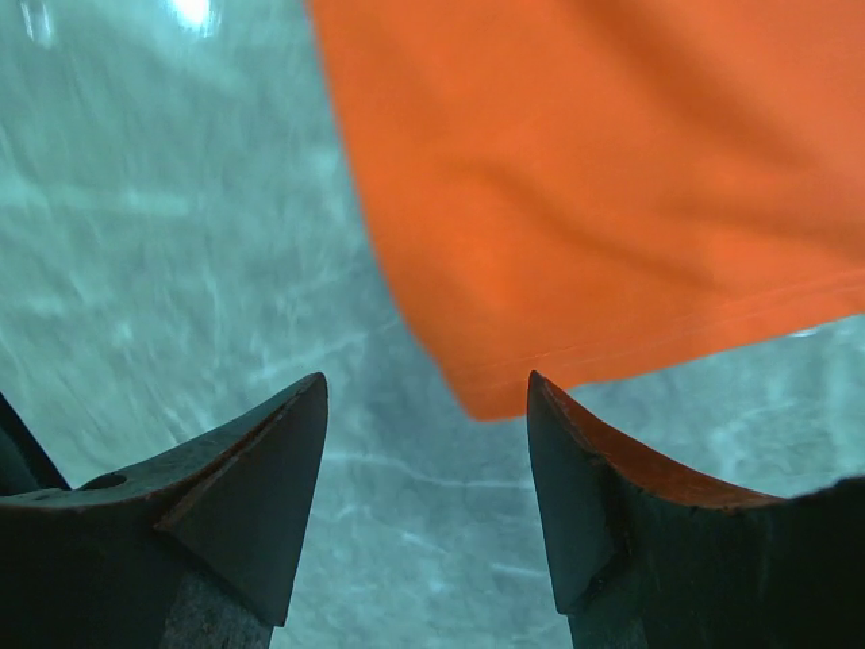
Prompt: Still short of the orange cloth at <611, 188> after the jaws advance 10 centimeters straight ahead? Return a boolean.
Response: False

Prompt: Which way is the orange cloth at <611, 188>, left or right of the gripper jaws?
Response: right

